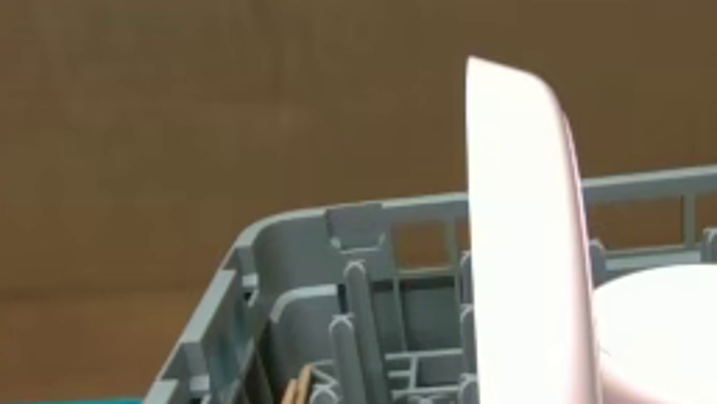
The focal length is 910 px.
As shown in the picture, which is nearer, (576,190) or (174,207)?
(576,190)

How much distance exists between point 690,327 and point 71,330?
0.449 metres

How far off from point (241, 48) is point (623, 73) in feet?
0.793

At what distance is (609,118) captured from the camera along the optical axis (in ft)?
1.909

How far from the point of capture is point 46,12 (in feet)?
1.983

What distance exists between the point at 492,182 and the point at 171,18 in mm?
453

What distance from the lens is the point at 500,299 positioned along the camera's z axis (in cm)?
16.5

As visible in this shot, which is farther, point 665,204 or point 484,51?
point 484,51

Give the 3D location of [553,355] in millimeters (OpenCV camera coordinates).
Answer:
(35, 28, 161)

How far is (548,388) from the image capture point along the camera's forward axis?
0.159 meters

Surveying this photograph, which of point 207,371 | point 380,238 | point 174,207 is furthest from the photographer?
point 174,207

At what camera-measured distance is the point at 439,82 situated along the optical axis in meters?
0.588

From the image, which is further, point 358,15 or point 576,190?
point 358,15

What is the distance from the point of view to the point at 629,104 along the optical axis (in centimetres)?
57.7

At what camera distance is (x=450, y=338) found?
1.562 feet

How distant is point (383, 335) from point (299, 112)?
0.622ft

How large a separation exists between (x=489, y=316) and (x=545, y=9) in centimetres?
43.2

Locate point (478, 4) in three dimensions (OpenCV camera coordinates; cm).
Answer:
(7.3, -12.0, 56.9)

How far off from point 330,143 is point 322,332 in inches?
6.77

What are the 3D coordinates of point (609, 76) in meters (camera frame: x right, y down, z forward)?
(0.156, -0.077, 0.573)

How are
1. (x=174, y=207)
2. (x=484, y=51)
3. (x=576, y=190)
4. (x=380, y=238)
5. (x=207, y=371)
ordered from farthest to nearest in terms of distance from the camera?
(x=174, y=207) > (x=484, y=51) > (x=380, y=238) > (x=207, y=371) > (x=576, y=190)

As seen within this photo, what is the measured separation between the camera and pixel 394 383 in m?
0.462

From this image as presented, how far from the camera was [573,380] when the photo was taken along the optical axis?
0.160 meters
